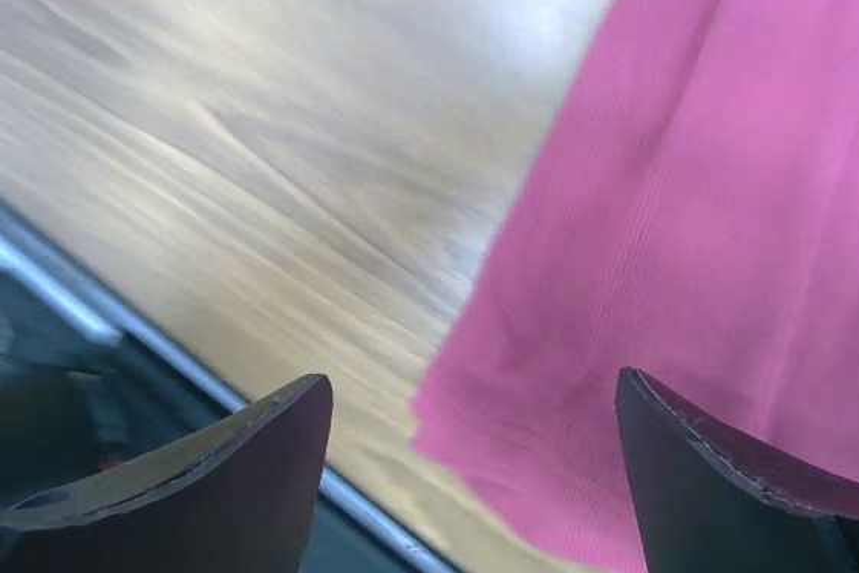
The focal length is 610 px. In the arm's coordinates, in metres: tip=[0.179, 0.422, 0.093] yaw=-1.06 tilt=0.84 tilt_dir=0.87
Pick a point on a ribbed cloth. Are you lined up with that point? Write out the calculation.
Ribbed cloth: at (743, 221)
Where the gripper would land, going straight down: (553, 344)
Offset right in the image ≈ 0.061 m
Offset up in the image ≈ 0.041 m
Image right, in the arm's axes = (cos(yaw), sin(yaw)) = (cos(-1.06), sin(-1.06)) = (0.489, -0.872)
Image up, in the arm's axes = (-sin(yaw), cos(yaw)) = (0.872, 0.489)
Move = offset right × image right + offset up × image up = 0.061 × (0.489, -0.872) + 0.041 × (0.872, 0.489) = (0.066, -0.033) m
New position = tip + move = (0.179, 0.422) + (0.066, -0.033) = (0.245, 0.389) m
Distance to move = √(0.066² + (-0.033)²) = 0.074 m
Lined up (within 0.02 m)? 0.074 ≥ 0.02, so no
